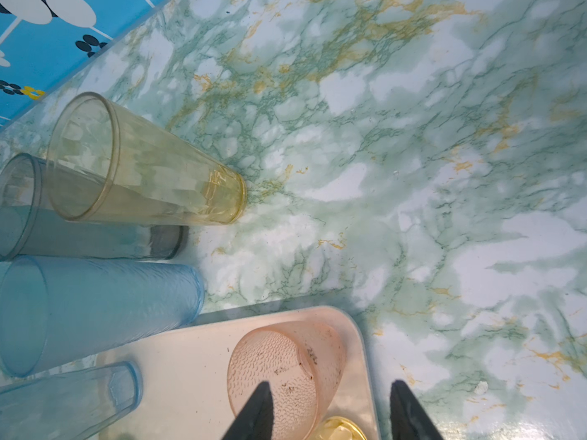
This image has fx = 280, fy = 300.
If something struck the tall amber faceted tumbler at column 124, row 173 on its left as seen in the photo, would the tall amber faceted tumbler move toward the middle or the edge of the frame?
the middle
For 'the gripper does not have the tall amber faceted tumbler on its ___ side' to be inaccurate in the camera view, which word goes in the blank, left or right?
left
Scanning the photo from its right edge to its left, does the centre come after or before the cream-white plastic tray at column 176, row 426?
before
